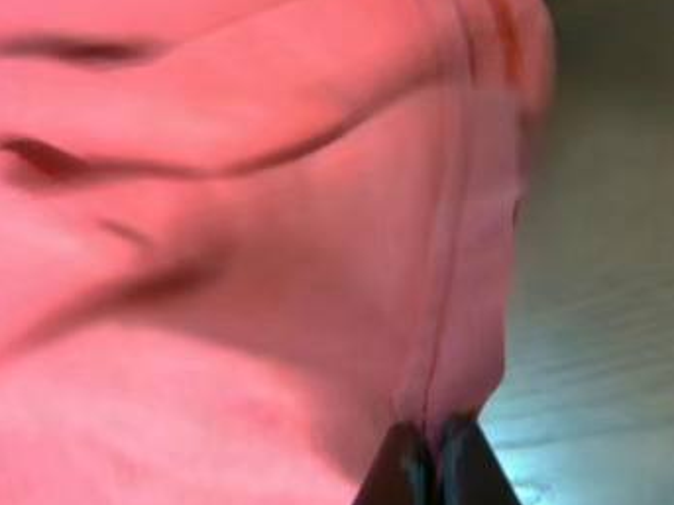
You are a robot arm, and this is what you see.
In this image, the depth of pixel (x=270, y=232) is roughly 27.1 cm.
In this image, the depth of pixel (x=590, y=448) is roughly 24.3 cm.
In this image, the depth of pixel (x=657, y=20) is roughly 22.8 cm.
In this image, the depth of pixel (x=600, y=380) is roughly 24.1 cm.
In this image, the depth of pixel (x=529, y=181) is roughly 24.7 cm.
